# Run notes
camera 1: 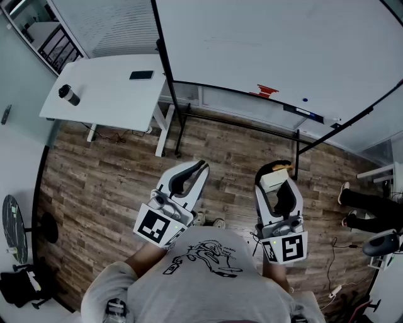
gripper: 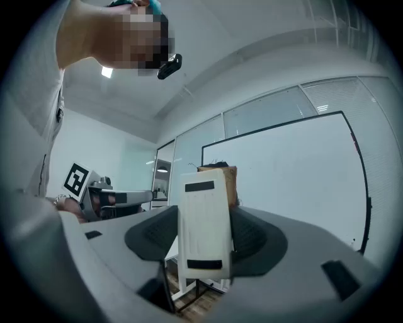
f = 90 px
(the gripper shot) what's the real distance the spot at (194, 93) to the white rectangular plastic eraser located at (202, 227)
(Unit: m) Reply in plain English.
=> From the spot at (194, 93) to the white rectangular plastic eraser located at (202, 227) it is 2.60 metres.
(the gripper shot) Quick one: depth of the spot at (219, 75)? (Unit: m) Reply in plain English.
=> The camera sees the spot at (219, 75) at a depth of 1.61 metres.
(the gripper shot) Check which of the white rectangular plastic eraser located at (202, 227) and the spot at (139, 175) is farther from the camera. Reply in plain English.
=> Measured from the camera, the farther of the white rectangular plastic eraser located at (202, 227) and the spot at (139, 175) is the spot at (139, 175).
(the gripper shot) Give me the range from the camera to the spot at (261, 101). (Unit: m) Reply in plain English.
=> The depth of the spot at (261, 101) is 0.97 metres.
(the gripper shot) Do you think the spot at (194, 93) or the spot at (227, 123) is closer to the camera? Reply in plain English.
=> Between the spot at (194, 93) and the spot at (227, 123), the one more in the foreground is the spot at (227, 123).
